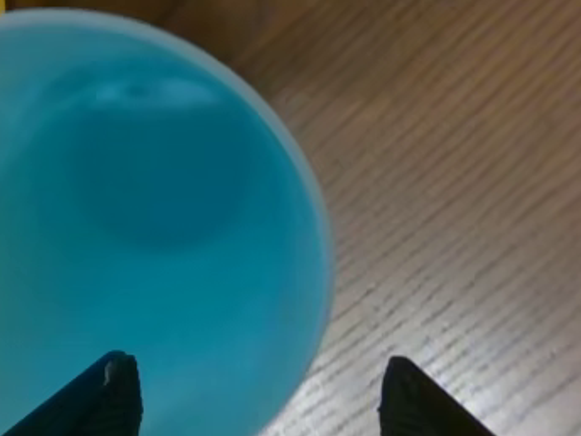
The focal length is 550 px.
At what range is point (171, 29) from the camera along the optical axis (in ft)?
0.49

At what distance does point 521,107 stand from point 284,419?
12.2 centimetres

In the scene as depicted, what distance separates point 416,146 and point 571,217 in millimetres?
52

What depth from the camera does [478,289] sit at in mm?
174

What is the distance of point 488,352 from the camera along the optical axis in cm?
18.0

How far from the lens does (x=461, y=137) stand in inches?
6.32

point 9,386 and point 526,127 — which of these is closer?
point 9,386

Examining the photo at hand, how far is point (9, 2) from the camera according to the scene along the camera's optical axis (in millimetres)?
144

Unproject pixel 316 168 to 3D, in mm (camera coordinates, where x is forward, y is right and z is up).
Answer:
(161, 7, 15)

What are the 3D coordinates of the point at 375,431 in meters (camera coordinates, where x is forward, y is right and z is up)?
(0.186, 0.028, -0.071)

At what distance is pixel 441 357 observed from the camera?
0.18 m

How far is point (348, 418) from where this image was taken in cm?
18.5

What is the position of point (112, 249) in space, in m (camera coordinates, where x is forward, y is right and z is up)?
(0.154, -0.051, -0.009)

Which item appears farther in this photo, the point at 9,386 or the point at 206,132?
the point at 206,132

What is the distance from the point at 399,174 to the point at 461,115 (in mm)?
24

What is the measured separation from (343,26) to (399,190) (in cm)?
5.0

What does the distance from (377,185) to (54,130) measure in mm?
91

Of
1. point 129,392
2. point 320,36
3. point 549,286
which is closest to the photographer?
point 129,392

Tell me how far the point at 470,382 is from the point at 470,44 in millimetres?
106

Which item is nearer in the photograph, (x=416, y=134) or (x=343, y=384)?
(x=416, y=134)

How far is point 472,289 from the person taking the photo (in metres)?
0.17

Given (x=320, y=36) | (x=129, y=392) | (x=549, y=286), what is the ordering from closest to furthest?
(x=129, y=392), (x=320, y=36), (x=549, y=286)

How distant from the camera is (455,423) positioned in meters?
0.07
